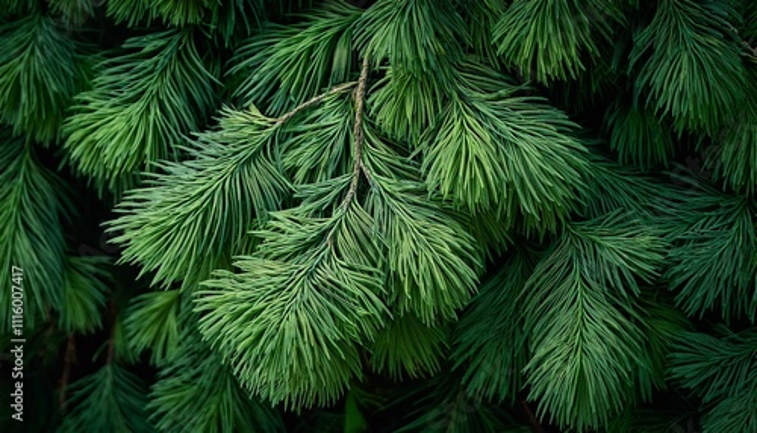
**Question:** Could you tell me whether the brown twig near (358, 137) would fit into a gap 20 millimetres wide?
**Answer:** Yes

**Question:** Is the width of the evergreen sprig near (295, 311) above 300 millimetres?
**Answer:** No

